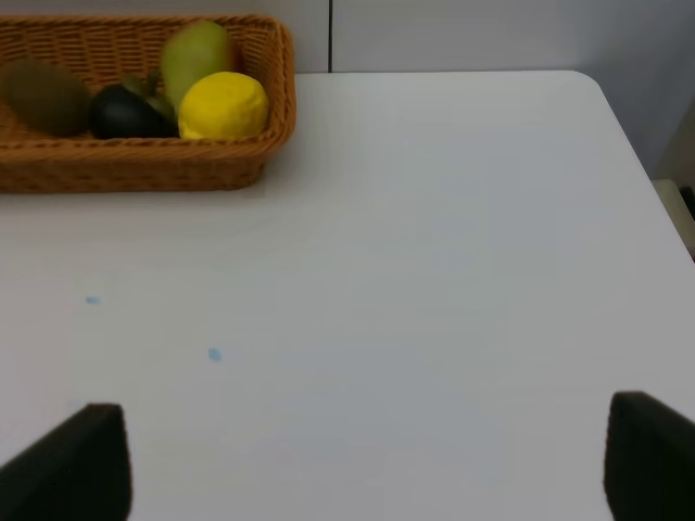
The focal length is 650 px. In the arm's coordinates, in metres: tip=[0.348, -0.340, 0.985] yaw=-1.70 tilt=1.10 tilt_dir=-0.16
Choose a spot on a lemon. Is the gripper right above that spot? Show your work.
Lemon: pixel (225, 105)
Where the gripper would land: below the image
Offset right in the image: about -0.086 m
Offset up in the image: about 0.369 m
Image right, in the arm's axes = (cos(yaw), sin(yaw)) = (cos(-1.70), sin(-1.70)) = (-0.129, -0.992)
Image up, in the arm's axes = (-sin(yaw), cos(yaw)) = (0.992, -0.129)
Move = offset right * image right + offset up * image up = -0.086 * (-0.129, -0.992) + 0.369 * (0.992, -0.129) = (0.377, 0.038) m
Target = tip + move = (0.348, -0.340) + (0.377, 0.038) = (0.725, -0.302) m
Length of the move = sqrt(0.377^2 + 0.038^2) = 0.379 m
Lined up (within 0.02 m)? 0.379 >= 0.02, so no
